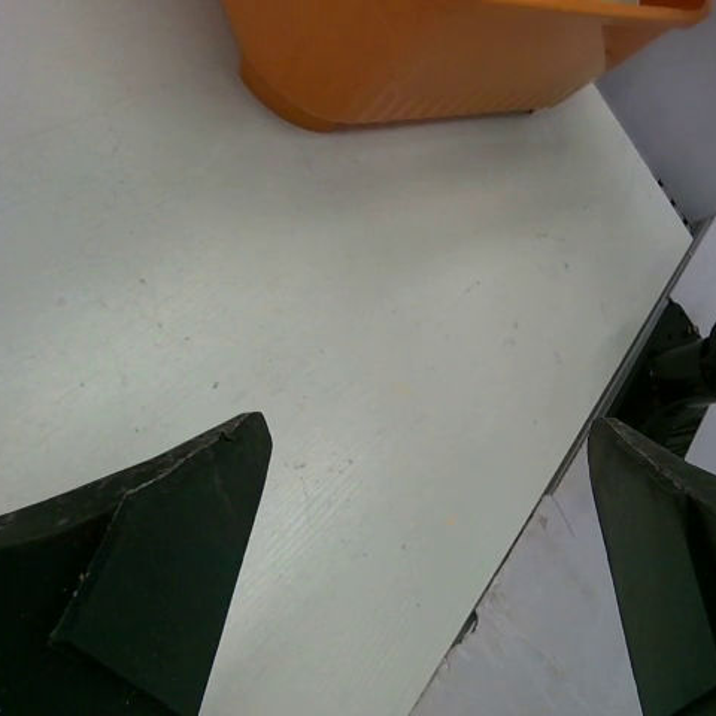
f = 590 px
Sideways distance, fingertips to the orange plastic bin @ column 330, row 63? No need to be exact.
Left 6 centimetres.
Estimate depth: the orange plastic bin @ column 330, row 63. No need to be exact.
34 centimetres.
